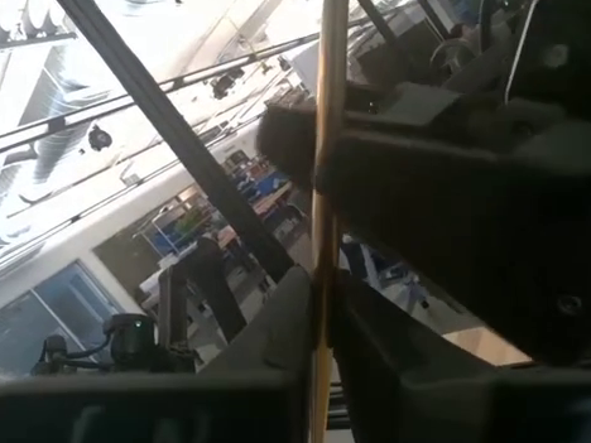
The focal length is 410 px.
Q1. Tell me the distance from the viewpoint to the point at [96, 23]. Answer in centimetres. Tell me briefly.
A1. I'd estimate 53.5 cm.

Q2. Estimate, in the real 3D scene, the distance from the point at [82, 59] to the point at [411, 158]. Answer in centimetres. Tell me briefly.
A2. Around 341.8 cm.

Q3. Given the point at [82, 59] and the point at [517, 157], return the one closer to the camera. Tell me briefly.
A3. The point at [517, 157] is nearer.

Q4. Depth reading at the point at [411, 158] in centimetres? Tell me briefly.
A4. Depth: 8.9 cm.

